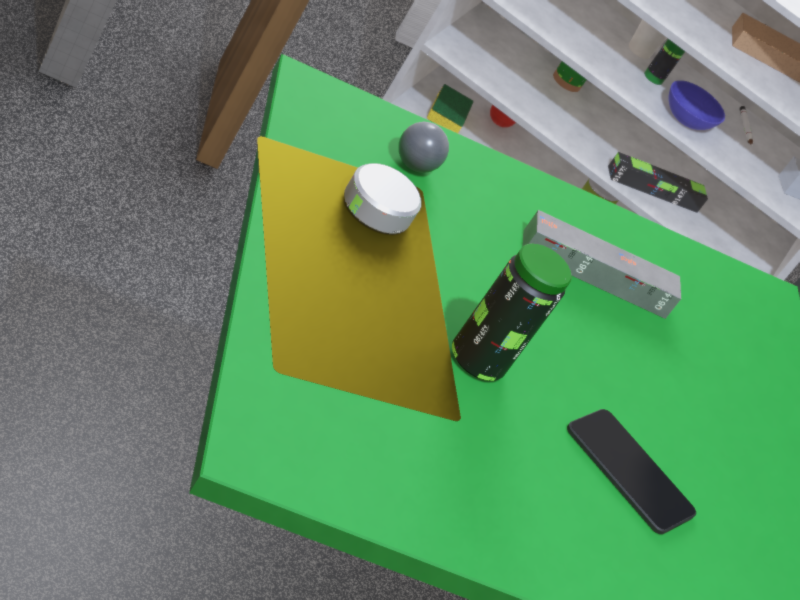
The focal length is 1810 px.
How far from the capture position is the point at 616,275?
2.162 m

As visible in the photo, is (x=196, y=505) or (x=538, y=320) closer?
(x=538, y=320)

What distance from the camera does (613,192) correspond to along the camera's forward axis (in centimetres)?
351.7

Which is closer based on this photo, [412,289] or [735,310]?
[412,289]

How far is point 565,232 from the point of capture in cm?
215.8

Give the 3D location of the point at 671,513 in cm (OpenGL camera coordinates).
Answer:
(28.9, -22.7, -192.3)

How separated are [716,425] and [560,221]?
306mm

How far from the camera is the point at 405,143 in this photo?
2135 mm

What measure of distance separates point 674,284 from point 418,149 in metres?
0.355

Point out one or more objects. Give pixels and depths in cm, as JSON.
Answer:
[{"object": "box", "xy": [607, 265], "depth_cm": 215.3}, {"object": "phone", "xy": [631, 471], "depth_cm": 194.2}]

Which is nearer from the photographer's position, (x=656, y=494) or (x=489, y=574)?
(x=489, y=574)

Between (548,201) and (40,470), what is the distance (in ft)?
3.283

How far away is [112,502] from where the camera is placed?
282.9 cm

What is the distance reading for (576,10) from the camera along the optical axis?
3.588m

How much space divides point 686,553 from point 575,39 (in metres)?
1.774

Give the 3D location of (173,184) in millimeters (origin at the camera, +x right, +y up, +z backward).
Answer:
(-434, 221, -3459)

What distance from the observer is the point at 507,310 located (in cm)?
188.0

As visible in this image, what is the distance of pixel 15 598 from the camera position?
2615 millimetres
